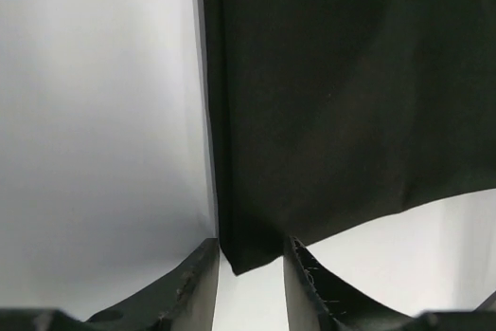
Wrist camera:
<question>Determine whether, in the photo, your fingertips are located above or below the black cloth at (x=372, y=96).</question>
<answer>In the photo, the fingertips are below the black cloth at (x=372, y=96).</answer>
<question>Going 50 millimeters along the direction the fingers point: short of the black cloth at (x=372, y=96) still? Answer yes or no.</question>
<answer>Yes.</answer>
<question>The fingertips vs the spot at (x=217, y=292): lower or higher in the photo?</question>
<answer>The fingertips are higher in the photo.</answer>
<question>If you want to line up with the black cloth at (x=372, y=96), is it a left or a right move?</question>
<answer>Confirmed: right.</answer>
